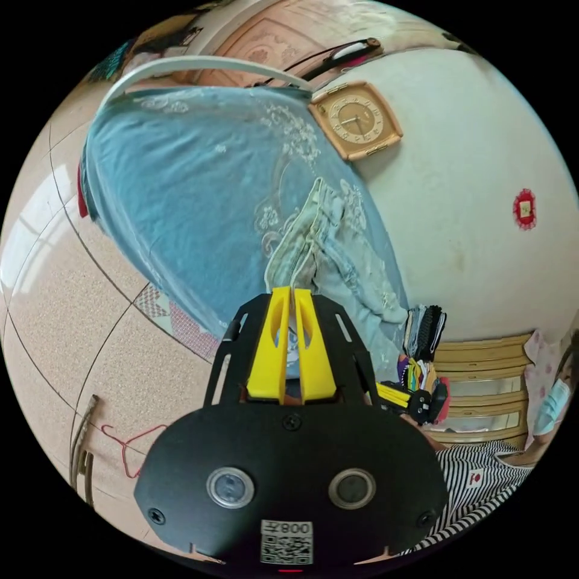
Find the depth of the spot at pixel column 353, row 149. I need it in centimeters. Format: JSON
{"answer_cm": 72.2}
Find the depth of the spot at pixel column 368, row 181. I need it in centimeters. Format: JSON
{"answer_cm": 95.6}
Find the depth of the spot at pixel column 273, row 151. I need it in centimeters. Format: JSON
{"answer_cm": 40.2}
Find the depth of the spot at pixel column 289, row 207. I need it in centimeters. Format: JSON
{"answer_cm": 42.7}
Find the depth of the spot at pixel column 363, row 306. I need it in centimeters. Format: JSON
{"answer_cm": 68.0}
